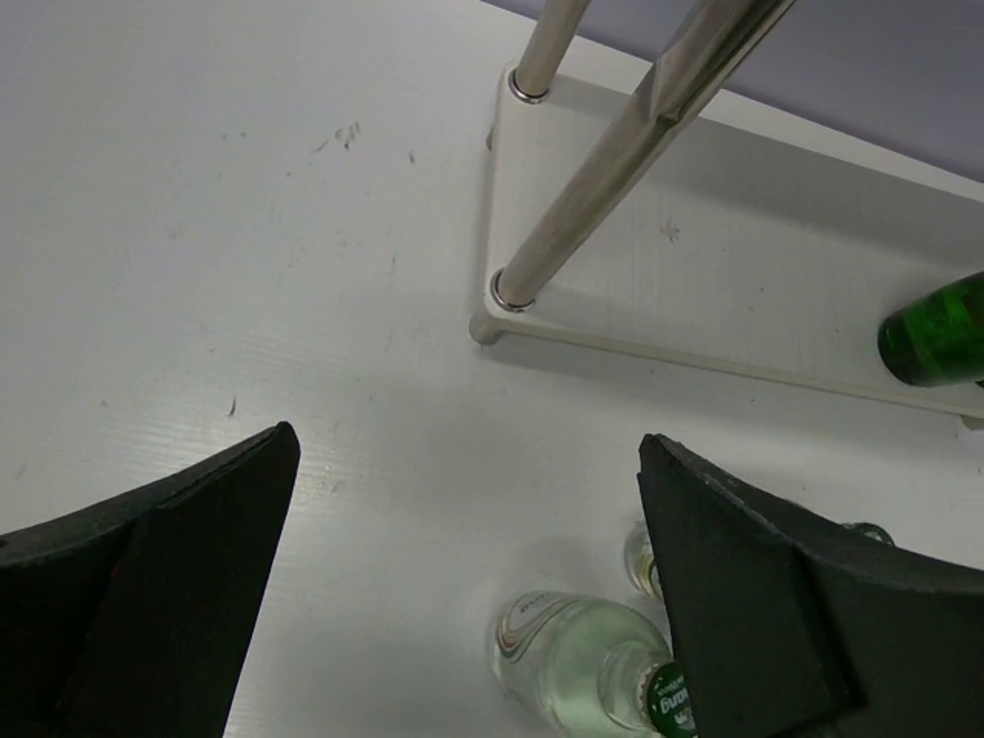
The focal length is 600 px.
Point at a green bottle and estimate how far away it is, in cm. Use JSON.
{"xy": [930, 342], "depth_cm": 40.7}
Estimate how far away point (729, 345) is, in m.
0.403
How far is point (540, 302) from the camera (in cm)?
37.0
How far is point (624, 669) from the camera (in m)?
0.244
